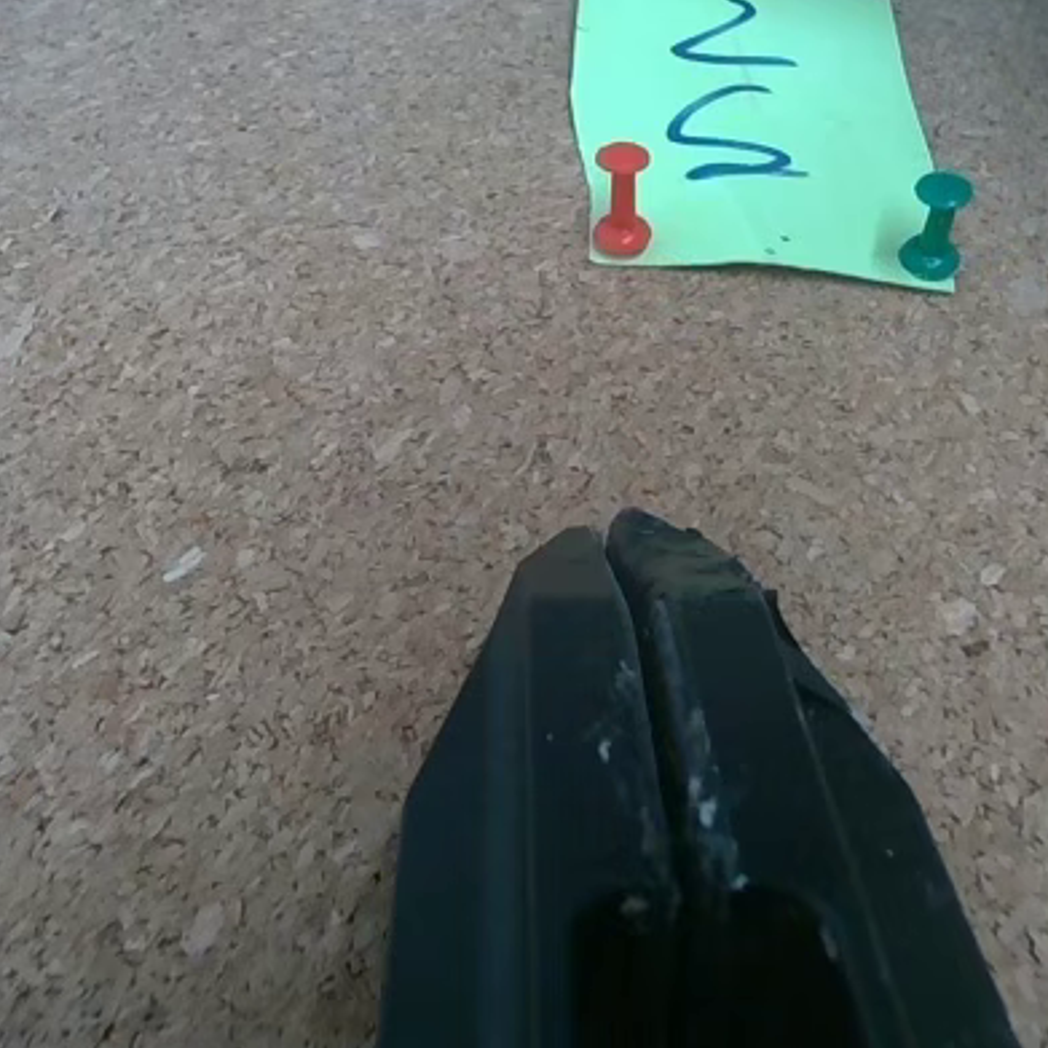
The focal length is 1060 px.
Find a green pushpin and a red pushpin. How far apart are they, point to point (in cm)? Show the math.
Green pushpin: at (934, 229), depth ≈ 13.3 cm
Red pushpin: at (625, 199), depth ≈ 13.4 cm
Offset across the image ≈ 3.9 cm
Depth offset = 13.4 − 13.3 = 0.1 cm
Distance = √(offset across the image² + depth offset²) = √(3.9² + 0.1²) = 3.9 cm
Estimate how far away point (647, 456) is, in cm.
11.7
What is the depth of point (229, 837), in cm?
8.9
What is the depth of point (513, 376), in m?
0.12
